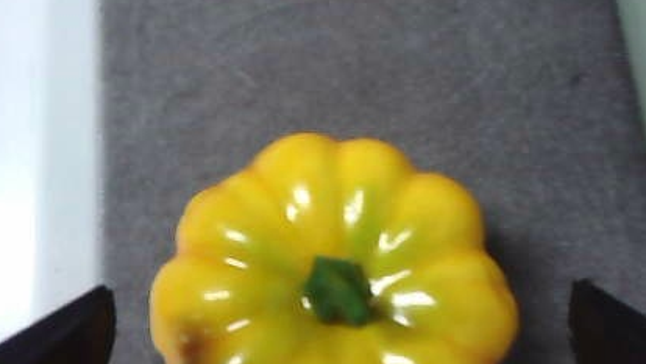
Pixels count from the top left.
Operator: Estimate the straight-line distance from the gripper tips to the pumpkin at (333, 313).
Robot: 0.3 cm
